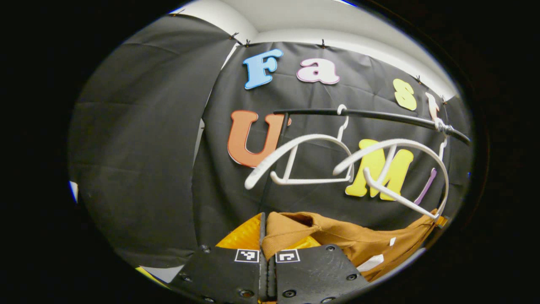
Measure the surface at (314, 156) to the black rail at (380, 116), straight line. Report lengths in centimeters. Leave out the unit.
39.5
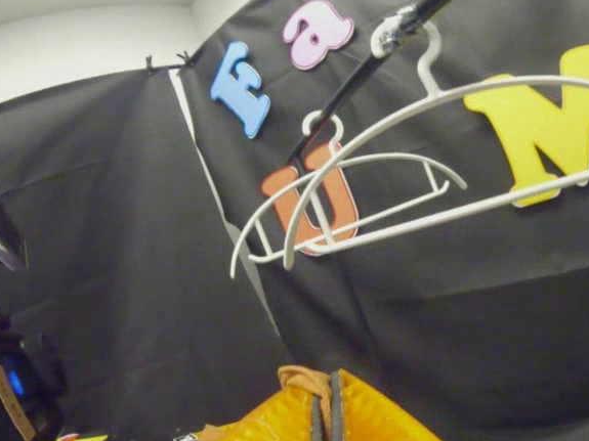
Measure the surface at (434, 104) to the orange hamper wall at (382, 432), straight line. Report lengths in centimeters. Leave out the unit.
25.1
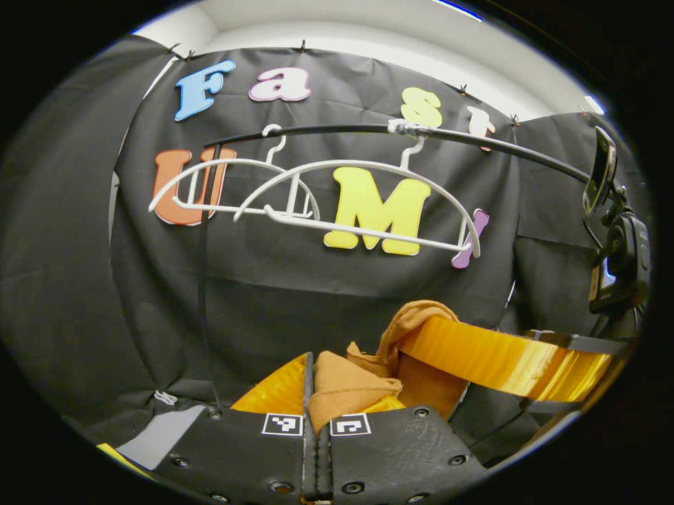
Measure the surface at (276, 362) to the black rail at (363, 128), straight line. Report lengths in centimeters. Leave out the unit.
84.2
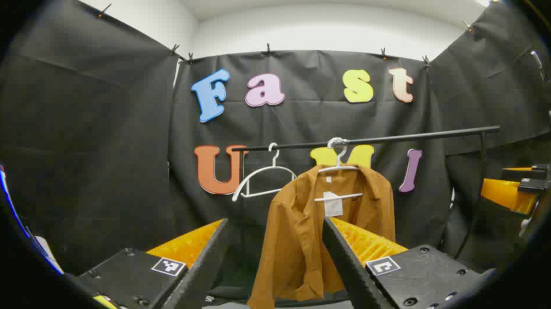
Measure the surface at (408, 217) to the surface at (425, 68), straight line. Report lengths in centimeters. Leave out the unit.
107.2
